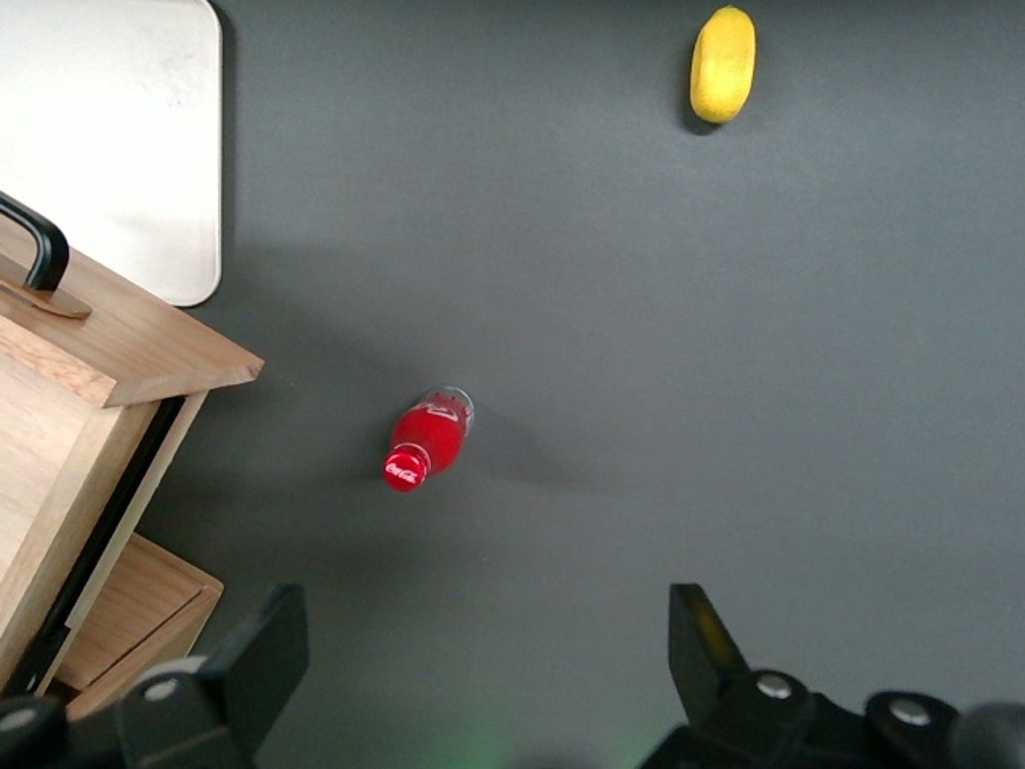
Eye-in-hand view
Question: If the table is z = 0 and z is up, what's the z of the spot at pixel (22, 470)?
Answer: It's 0.218 metres up.

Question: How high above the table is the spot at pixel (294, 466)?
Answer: It's 0.000 metres up.

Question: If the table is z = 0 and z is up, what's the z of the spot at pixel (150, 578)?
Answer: It's 0.039 metres up.

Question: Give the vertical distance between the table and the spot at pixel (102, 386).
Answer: It's 0.322 metres up.

